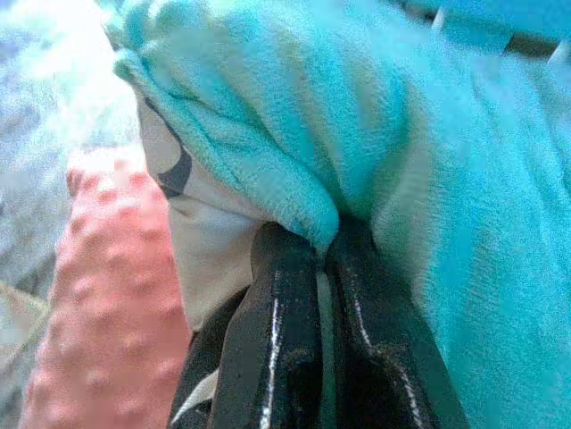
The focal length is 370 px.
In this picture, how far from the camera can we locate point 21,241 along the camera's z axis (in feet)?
1.877

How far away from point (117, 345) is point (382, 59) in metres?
0.150

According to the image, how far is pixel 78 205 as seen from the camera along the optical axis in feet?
0.660

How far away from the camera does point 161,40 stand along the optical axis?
0.088m

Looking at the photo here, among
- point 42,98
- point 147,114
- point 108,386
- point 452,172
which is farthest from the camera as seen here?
point 42,98

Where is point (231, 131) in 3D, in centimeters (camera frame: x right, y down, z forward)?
(-1.3, -2.0, 8.6)

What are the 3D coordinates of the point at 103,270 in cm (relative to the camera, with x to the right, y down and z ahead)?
(-8.9, 2.5, 17.3)

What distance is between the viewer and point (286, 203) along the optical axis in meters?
0.082

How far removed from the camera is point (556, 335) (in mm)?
80

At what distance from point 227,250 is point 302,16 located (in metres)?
0.064

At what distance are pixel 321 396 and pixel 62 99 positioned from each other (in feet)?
2.877

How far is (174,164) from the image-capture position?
0.098m

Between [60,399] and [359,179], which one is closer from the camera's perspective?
[359,179]

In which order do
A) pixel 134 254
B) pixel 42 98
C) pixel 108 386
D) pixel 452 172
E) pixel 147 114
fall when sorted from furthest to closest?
pixel 42 98 → pixel 134 254 → pixel 108 386 → pixel 147 114 → pixel 452 172

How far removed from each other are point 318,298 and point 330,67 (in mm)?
48

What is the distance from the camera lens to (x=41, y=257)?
56.4 cm

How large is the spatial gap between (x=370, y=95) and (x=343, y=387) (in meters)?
0.057

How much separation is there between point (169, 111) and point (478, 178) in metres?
0.073

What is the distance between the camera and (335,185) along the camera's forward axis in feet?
0.282

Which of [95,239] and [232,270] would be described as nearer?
[232,270]

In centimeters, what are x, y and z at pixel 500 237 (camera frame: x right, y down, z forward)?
(4.5, 0.4, 7.7)

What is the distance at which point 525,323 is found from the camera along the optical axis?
0.255 ft

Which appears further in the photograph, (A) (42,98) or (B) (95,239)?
(A) (42,98)
